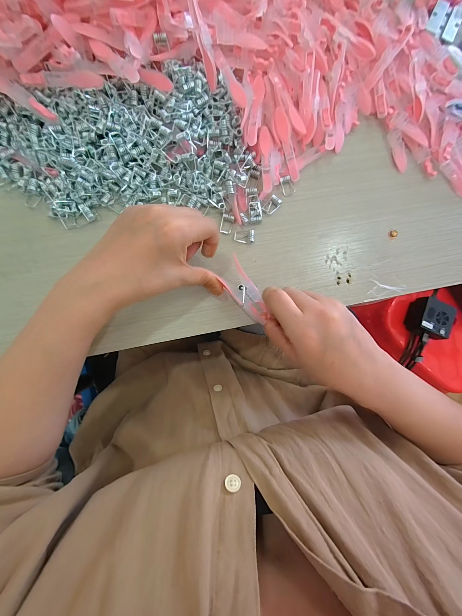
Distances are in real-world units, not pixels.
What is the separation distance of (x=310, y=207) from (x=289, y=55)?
17.4 centimetres

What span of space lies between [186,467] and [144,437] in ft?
0.406

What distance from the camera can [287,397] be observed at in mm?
327

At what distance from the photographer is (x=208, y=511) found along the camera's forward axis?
0.514 feet

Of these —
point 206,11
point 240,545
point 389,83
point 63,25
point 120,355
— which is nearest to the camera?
point 240,545

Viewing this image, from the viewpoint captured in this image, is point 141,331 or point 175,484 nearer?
point 175,484

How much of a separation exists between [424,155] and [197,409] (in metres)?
0.425

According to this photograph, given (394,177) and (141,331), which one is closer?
(141,331)

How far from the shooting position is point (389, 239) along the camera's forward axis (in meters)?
0.292

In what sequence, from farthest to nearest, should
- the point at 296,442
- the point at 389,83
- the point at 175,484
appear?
the point at 389,83, the point at 296,442, the point at 175,484

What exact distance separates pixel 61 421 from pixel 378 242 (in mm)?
386

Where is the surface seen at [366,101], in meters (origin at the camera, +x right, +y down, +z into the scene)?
(0.170, -0.259, 0.304)

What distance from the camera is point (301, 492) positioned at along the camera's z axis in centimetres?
16.7

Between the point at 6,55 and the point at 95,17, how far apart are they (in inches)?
3.69

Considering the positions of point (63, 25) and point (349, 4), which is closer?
point (63, 25)

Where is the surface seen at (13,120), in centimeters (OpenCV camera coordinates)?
(-23.3, -20.0, 25.9)

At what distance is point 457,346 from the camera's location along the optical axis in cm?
57.5

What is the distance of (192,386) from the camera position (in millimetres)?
318

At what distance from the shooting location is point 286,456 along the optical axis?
19.0cm

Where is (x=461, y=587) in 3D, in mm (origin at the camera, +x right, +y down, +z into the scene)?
(125, 151, 131)

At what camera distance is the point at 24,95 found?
0.240 m

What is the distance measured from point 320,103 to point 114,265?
0.305 metres

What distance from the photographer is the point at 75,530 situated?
0.162 metres
